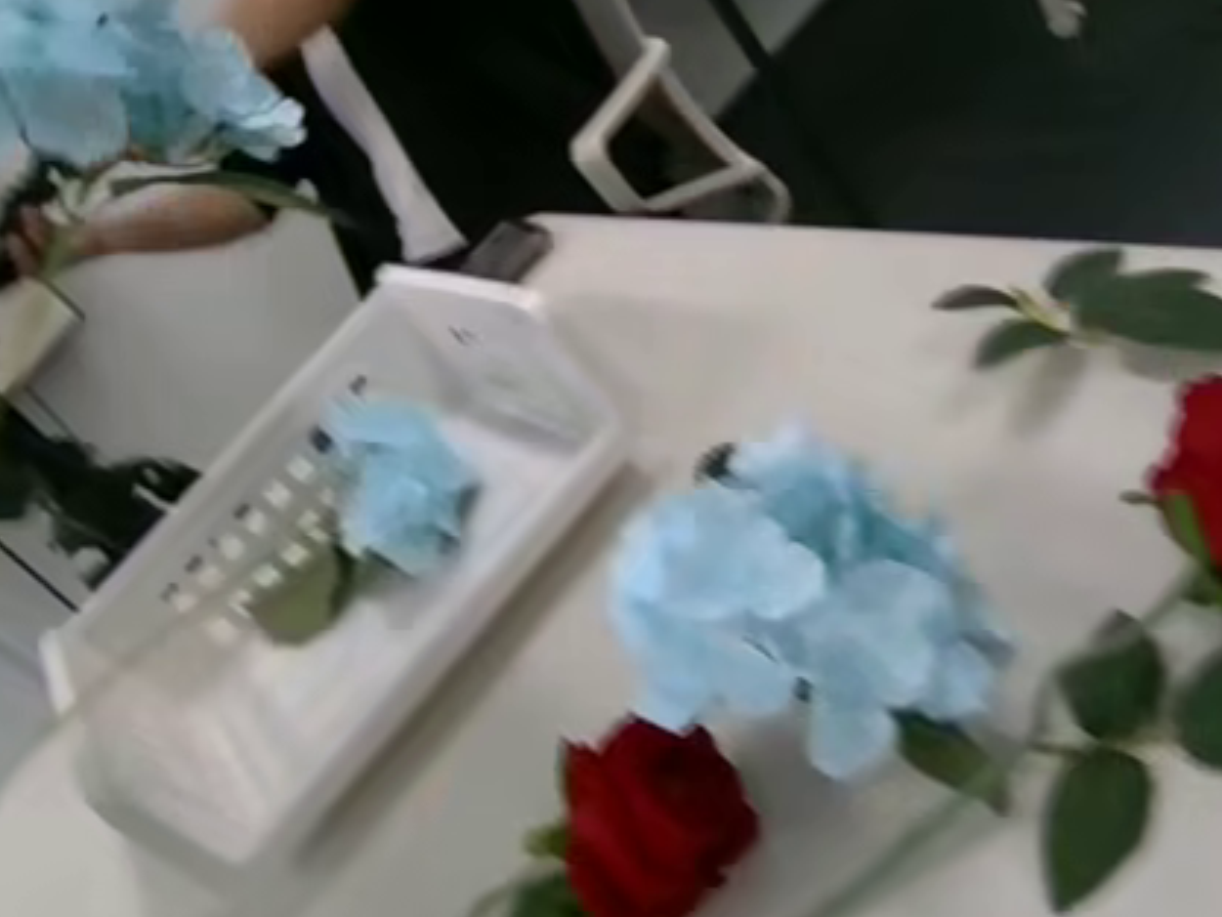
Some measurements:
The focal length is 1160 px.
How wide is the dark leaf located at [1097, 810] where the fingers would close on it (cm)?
Around 3.1 cm, I'd say.
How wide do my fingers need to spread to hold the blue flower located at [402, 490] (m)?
Best guess: 0.086 m.
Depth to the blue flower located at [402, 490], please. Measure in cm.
Somewhere near 72.4 cm.
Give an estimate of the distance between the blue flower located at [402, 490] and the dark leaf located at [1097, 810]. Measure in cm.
~45.3 cm
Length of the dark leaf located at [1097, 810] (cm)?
It's about 5.5 cm long.
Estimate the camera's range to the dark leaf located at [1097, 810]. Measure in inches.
15.2 in or so.
